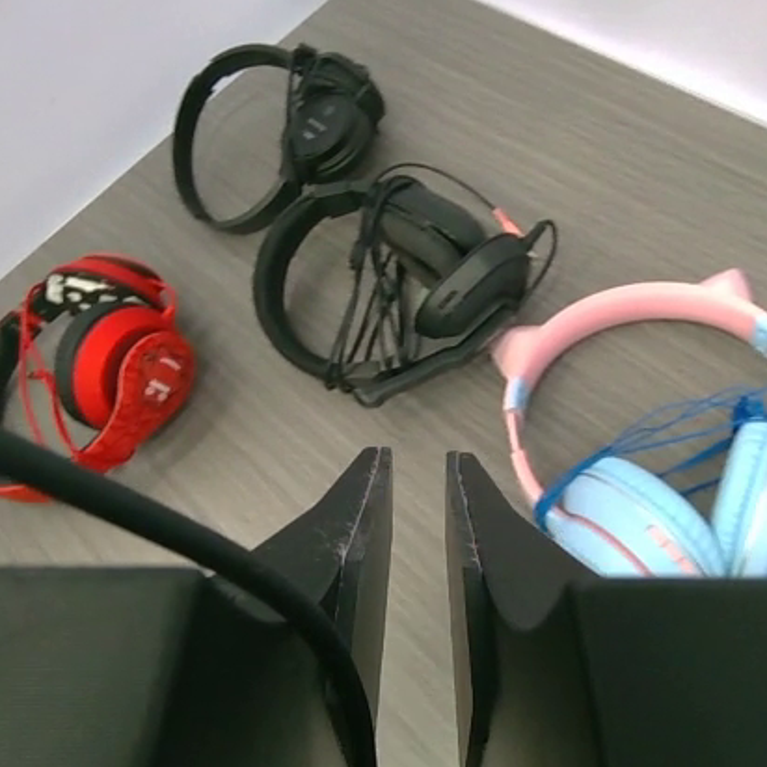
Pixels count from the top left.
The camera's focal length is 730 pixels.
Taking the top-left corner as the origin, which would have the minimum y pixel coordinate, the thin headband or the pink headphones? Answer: the thin headband
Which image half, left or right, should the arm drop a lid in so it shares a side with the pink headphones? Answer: right
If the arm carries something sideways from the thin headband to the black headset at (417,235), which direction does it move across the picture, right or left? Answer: left
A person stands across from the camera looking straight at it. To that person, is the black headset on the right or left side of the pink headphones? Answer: right
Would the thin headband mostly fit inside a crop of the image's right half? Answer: yes
